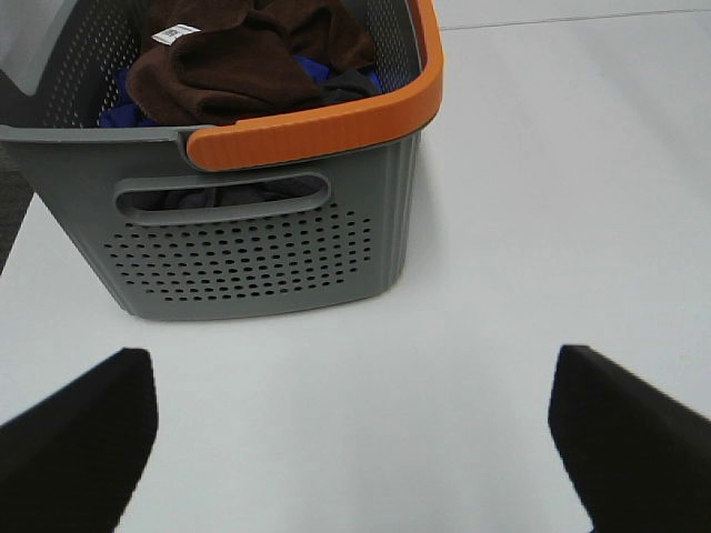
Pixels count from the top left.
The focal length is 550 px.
How should I move — left/right, up/down — so the gripper aims at the brown towel seen at (234, 67)? Answer in a sentence.
The planar move that aligns the end effector with the brown towel seen at (234, 67) is 85 mm to the left and 48 mm up.
How much does the wrist need to advance for the fingertips to be even with the orange-rimmed grey basket seen at (257, 255)? Answer in a sentence.
Looking down the gripper's axis, the fingertips are behind the orange-rimmed grey basket seen at (257, 255) by 233 mm.
Does the end effector have to travel left to line up with the orange-rimmed grey basket seen at (257, 255)? (yes/no)
yes
The brown towel seen at (234, 67) — depth? Answer in a sentence.
The brown towel seen at (234, 67) appears at a camera distance of 418 mm.
